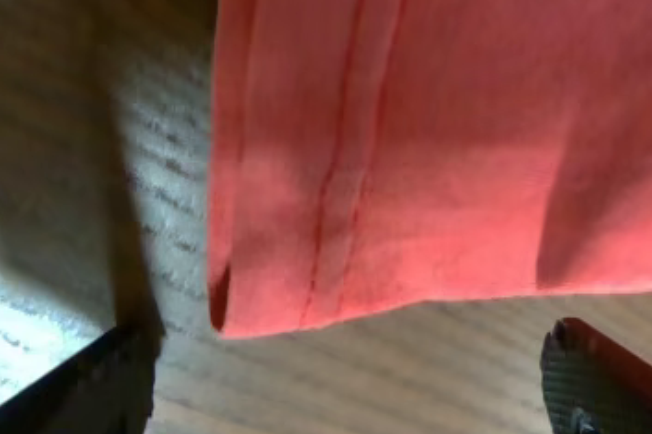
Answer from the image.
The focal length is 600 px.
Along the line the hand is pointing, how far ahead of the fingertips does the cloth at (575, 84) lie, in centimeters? 1.6 centimeters
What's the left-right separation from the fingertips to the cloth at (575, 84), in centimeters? 3.6 centimeters right
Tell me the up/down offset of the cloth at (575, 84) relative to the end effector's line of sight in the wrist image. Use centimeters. 4.0 centimeters up
